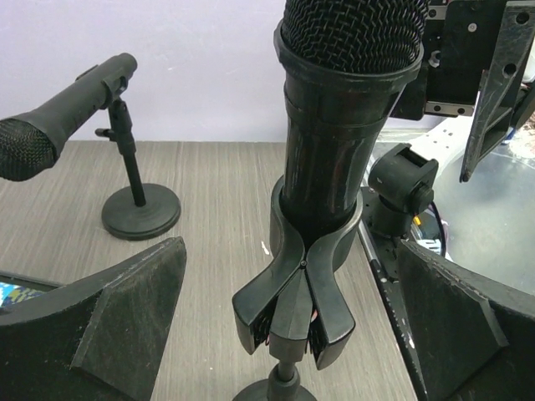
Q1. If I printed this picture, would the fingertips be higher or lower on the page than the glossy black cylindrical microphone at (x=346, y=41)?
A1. The fingertips are lower in the picture.

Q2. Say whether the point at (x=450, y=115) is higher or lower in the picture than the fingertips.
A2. The point at (x=450, y=115) is higher in the picture.

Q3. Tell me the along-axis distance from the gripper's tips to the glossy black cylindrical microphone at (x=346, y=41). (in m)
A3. Approximately 0.022 m.

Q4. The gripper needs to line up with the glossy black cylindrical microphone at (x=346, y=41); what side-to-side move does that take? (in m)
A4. It comes to 0.018 m right.

